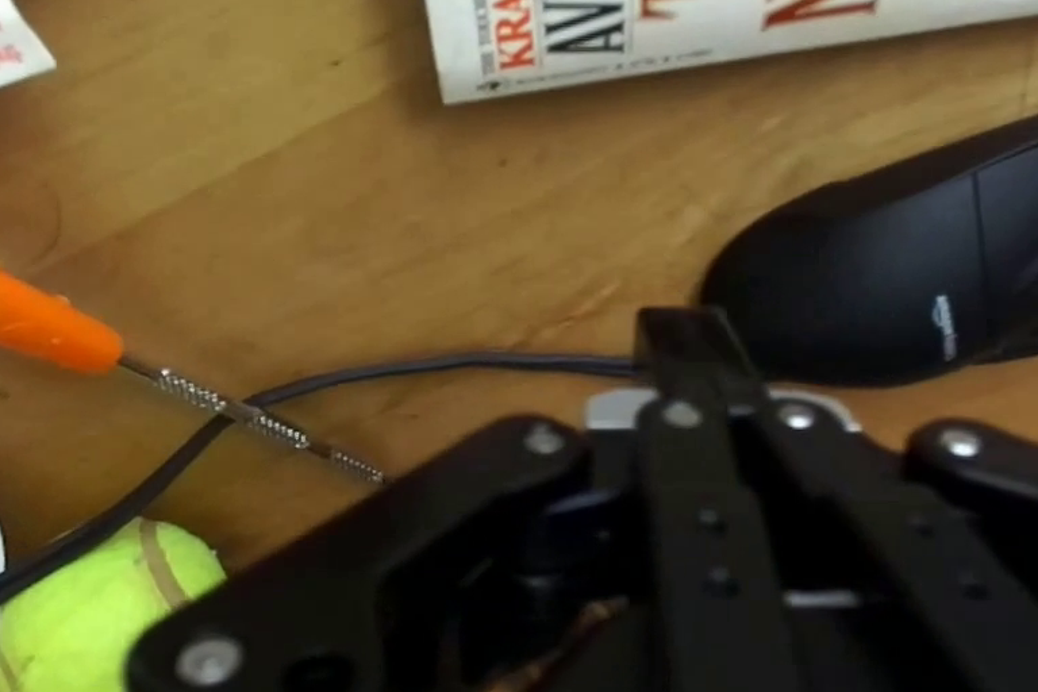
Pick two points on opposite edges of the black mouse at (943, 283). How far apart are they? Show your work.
Physical size: about 5.1 cm
Edges: (902, 160), (970, 364)
Apparent size = sqrt((970 - 902)^2 + (364 - 160)^2) = 215 px
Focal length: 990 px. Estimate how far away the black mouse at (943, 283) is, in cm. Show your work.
Distance from the camera = focal length * physical size / apparent size = 990 * 5.1 / 215 = 23.5 cm
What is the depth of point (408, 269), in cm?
24.3
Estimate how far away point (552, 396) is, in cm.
27.6
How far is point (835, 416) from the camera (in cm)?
12.9
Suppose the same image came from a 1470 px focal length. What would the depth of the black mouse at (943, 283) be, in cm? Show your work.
Distance from the camera = focal length * physical size / apparent size = 1470 * 5.1 / 215 = 34.9 cm
